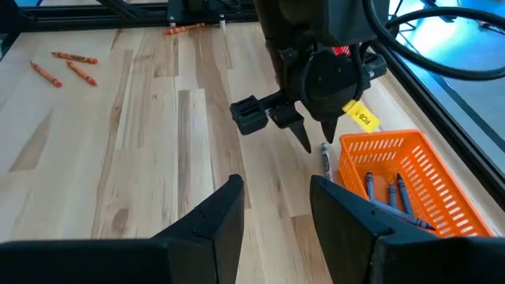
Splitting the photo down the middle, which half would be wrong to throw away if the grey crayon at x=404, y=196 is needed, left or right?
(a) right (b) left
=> a
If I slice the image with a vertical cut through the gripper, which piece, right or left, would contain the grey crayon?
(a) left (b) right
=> b
